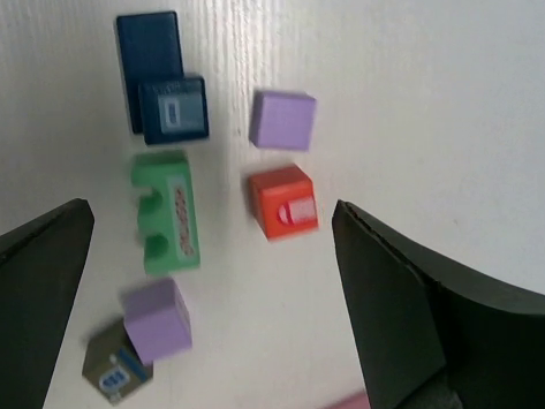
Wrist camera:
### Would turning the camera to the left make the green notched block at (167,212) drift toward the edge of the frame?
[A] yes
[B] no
B

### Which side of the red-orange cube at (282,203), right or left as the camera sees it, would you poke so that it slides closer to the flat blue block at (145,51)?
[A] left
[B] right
B

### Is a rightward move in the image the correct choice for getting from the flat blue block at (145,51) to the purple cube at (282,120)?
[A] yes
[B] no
A

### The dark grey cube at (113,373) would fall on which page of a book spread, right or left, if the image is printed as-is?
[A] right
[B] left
B

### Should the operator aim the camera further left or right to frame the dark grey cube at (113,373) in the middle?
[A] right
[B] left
B

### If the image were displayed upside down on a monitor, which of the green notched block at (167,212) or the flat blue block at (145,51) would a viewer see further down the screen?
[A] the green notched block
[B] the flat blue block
B

